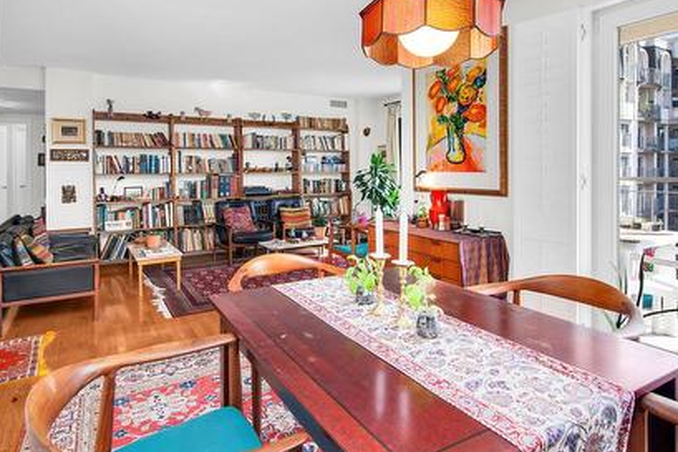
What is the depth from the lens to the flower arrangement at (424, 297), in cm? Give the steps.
Edges: (415, 265), (428, 339)
Actual span across the line of sight ≈ 22.7 cm
Span in the image = √((428 - 415)² + (339 - 265)²) = 75 px
Focal length ≈ 450 px
Depth = focal length × actual span / span in the image = 450 × 22.7 / 75 = 136.2 cm
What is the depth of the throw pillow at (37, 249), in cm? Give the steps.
Edges: (22, 235), (51, 262)
Actual span across the line of sight ≈ 31.4 cm
Span in the image = √((51 - 22)² + (262 - 235)²) = 40 px
Depth = focal length × actual span / span in the image = 450 × 31.4 / 40 = 353.2 cm
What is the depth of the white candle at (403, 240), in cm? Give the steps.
Edges: (403, 209), (403, 264)
Actual span across the line of sight ≈ 17.9 cm
Span in the image = 264 - 209 = 55 px
Depth = focal length × actual span / span in the image = 450 × 17.9 / 55 = 146.5 cm
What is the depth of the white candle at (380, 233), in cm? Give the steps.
Edges: (377, 207), (381, 258)
Actual span across the line of sight ≈ 17.3 cm
Span in the image = √((381 - 377)² + (258 - 207)²) = 51 px
Depth = focal length × actual span / span in the image = 450 × 17.3 / 51 = 152.6 cm
